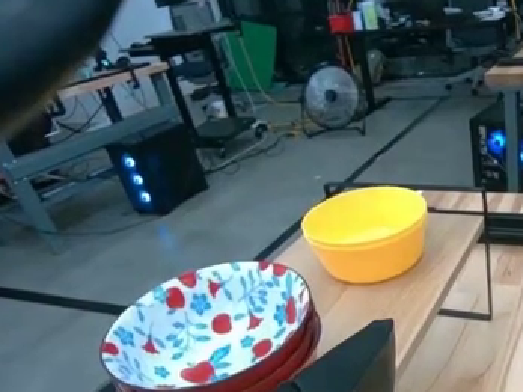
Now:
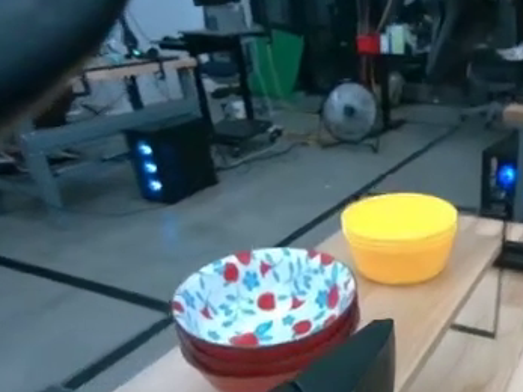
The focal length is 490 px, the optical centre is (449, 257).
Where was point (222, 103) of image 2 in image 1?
[203, 104]
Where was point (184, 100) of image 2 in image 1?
[162, 106]
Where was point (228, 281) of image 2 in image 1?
[173, 308]
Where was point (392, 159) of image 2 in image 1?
[381, 139]
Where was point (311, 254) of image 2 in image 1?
[263, 265]
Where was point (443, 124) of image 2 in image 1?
[429, 96]
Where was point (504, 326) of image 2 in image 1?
[499, 306]
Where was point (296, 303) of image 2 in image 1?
[254, 322]
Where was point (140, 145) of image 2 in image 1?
[125, 158]
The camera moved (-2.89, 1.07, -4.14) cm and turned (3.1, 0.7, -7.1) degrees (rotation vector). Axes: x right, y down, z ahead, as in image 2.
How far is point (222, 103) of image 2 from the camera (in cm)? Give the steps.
In image 1: (203, 104)
Lens distortion: small
Without the rotation = (203, 104) rotated by (-3.1, -0.7, 7.1) degrees = (219, 103)
Disparity in x = 219 − 222 = -3 px, too small to triangulate
Estimated depth ≈ 430.7 cm
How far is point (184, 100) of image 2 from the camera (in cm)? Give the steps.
In image 1: (162, 106)
Lens distortion: small
Without the rotation = (162, 106) rotated by (-3.1, -0.7, 7.1) degrees = (178, 99)
Disparity in x = 178 − 184 = -6 px, too small to triangulate
Estimated depth ≈ 350.5 cm
